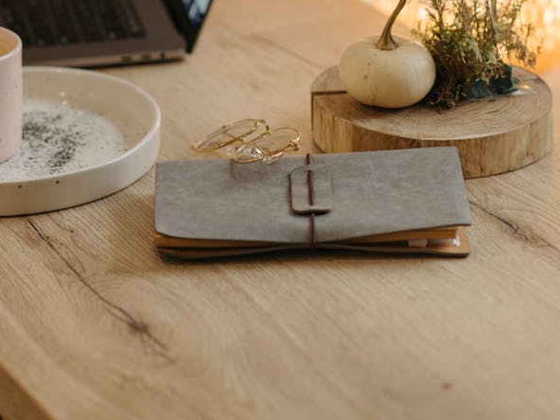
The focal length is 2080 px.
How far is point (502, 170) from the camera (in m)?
1.30
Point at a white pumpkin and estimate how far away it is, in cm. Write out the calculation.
Location: (387, 69)
Opposite edges: (339, 69), (435, 68)
Size in pixels = √((435 - 339)² + (69 - 68)²) = 96 px
Actual size ≈ 6.0 cm
Depth = focal length · actual size / size in pixels = 2080 · 6.0 / 96 = 130.0 cm
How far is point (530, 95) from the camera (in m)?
1.32
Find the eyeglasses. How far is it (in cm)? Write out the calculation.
Location: (251, 140)
Opposite edges: (191, 145), (298, 140)
Size in pixels = √((298 - 191)² + (145 - 140)²) = 107 px
Actual size ≈ 6.7 cm
Depth = focal length · actual size / size in pixels = 2080 · 6.7 / 107 = 130.2 cm
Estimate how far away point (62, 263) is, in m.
1.22
